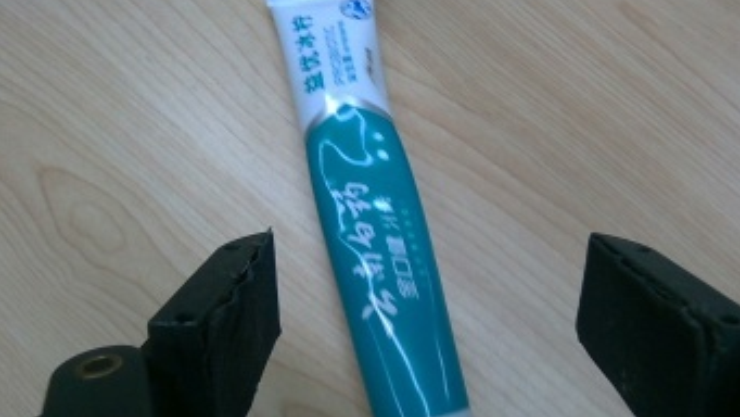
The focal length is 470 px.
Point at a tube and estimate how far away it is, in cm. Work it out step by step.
Location: (380, 242)
Edges: (327, 252), (425, 230)
Size in the image = √((425 − 327)² + (252 − 230)²) = 100 px
Actual size ≈ 3.3 cm
Distance from the camera = focal length × actual size / size in the image = 470 × 3.3 / 100 = 15.5 cm
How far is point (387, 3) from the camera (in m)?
0.206
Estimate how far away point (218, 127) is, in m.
0.184
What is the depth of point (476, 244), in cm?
17.9
